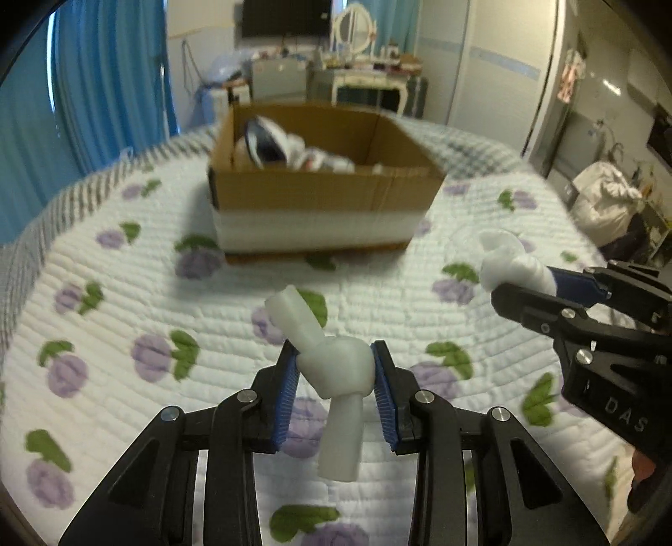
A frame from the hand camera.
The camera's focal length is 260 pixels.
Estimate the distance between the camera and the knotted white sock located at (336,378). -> 10 cm.
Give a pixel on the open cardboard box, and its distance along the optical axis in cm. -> (320,189), 20 cm
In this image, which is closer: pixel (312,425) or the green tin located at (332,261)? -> I don't see any green tin in this image.
